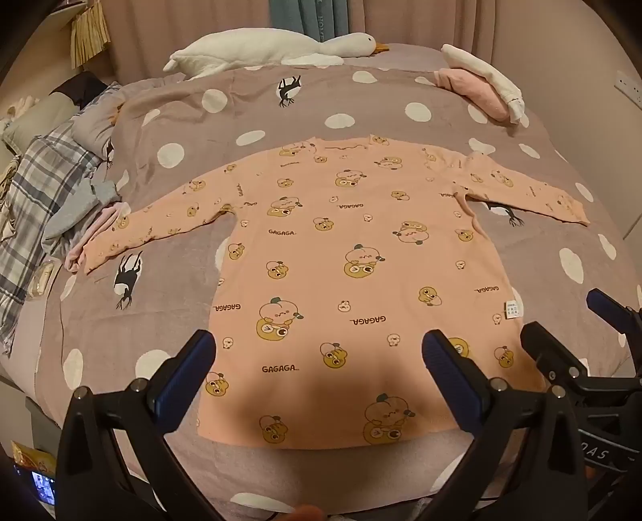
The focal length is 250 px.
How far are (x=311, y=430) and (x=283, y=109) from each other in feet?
2.043

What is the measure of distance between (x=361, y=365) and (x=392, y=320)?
0.055m

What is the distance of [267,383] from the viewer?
204mm

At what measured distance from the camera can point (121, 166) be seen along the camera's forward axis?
0.470 meters

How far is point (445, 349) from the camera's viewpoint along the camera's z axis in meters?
0.088

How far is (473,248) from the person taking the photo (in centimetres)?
26.9

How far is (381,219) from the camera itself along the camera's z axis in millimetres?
310

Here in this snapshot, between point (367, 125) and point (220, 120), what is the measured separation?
0.356m

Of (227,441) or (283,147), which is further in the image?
(283,147)

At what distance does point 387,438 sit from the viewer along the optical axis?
0.547ft

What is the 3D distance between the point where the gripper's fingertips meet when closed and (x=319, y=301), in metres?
0.120

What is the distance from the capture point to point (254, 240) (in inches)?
11.98

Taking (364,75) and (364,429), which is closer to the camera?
(364,429)

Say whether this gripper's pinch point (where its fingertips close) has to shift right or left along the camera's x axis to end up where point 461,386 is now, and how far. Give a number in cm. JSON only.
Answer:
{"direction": "right", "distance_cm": 5.0}

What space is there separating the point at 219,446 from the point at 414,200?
0.380 metres

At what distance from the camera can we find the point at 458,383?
7.2 centimetres

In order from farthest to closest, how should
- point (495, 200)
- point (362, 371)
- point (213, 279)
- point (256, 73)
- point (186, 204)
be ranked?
point (256, 73) → point (186, 204) → point (495, 200) → point (213, 279) → point (362, 371)

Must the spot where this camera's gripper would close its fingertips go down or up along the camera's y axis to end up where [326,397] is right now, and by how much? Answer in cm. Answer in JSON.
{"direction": "down", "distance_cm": 8.4}

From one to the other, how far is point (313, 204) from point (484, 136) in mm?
470

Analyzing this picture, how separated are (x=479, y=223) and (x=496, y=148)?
0.289 meters

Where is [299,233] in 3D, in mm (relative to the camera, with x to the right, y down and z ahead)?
(-28, -37, 306)

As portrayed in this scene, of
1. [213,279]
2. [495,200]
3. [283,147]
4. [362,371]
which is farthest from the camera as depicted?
[283,147]

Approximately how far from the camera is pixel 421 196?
12.94 inches

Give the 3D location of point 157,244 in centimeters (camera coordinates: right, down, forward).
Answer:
(-26.0, -2.9, 32.6)

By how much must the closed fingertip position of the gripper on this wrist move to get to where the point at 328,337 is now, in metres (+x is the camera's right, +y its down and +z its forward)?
(0.006, 0.037, 0.097)

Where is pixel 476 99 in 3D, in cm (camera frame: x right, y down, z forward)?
(41.3, -43.6, 45.3)

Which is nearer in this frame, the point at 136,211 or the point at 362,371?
the point at 362,371
